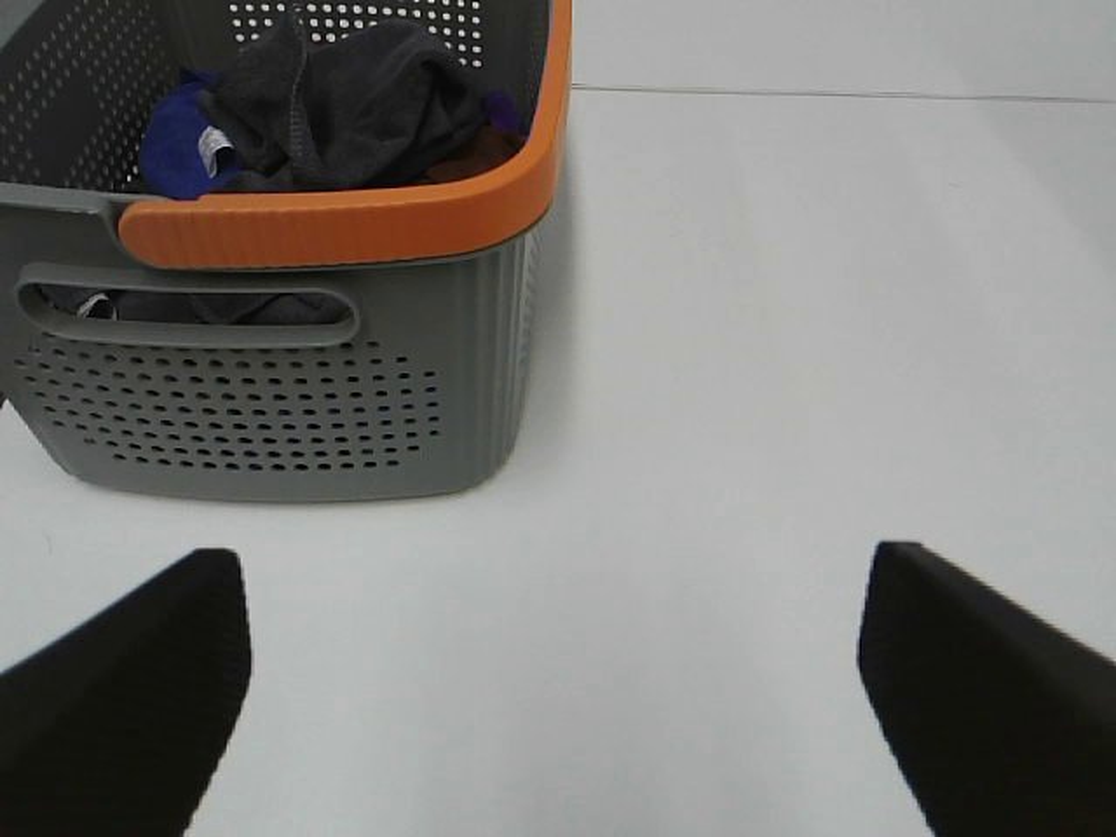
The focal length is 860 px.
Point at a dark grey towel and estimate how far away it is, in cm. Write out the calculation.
Location: (358, 112)
Opposite edges: (203, 104), (480, 95)
Span in the image = sqrt((480 - 203)^2 + (104 - 95)^2) = 277 px
Actual span: about 15.0 cm
Distance from the camera = focal length * actual span / span in the image = 860 * 15.0 / 277 = 46.6 cm
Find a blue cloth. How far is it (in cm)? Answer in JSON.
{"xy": [171, 156], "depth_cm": 49.4}
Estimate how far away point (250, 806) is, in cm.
33.1
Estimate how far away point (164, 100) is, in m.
0.519
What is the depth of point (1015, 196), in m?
0.630
